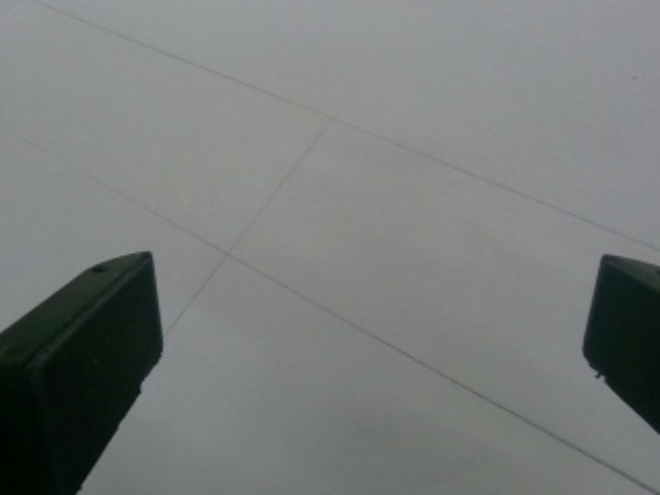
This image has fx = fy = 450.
What's the range from the camera to the spot at pixel (x=91, y=60)? Answer in cm. Reply in plain English. 28.0 cm, roughly.
When you look at this photo, can you tell me which of the two, the spot at pixel (x=194, y=308) or the spot at pixel (x=405, y=46), is positioned farther away from the camera that took it? Reply in plain English. The spot at pixel (x=405, y=46), I'd say.
Please report the distance between the lens and the spot at pixel (x=58, y=174). Answer in cm. Reply in plain English. Roughly 24.0 cm from the viewpoint.
how far is it the spot at pixel (x=405, y=46) to the spot at pixel (x=267, y=223)
Answer in cm. Reply in plain English. I'd say 13.7 cm.
How far is the spot at pixel (x=454, y=403) to the spot at pixel (x=58, y=174)? Answer in cm. Reply in plain English. That's roughly 22.8 cm.
Please tell me whether the spot at pixel (x=267, y=223) or the spot at pixel (x=394, y=54) is farther from the camera. Reply in plain English. I'd go with the spot at pixel (x=394, y=54).
